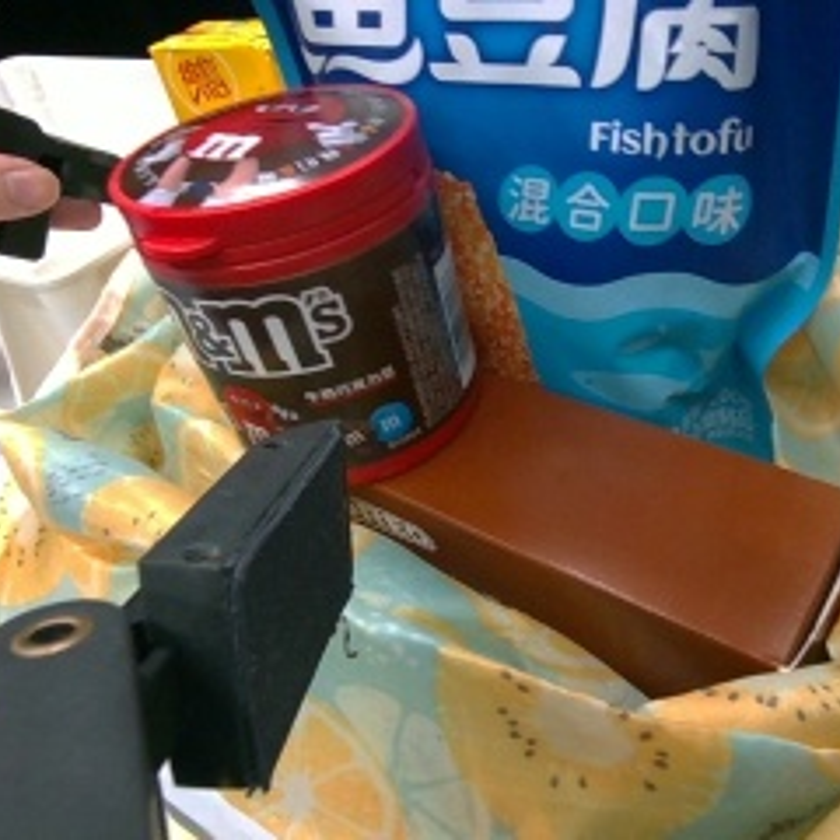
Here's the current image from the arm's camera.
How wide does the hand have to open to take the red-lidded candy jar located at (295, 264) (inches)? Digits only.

2.2

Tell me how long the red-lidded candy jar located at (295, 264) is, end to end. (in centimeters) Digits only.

8.6

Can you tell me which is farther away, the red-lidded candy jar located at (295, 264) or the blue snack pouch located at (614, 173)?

blue snack pouch

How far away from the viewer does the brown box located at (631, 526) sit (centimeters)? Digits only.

16.4

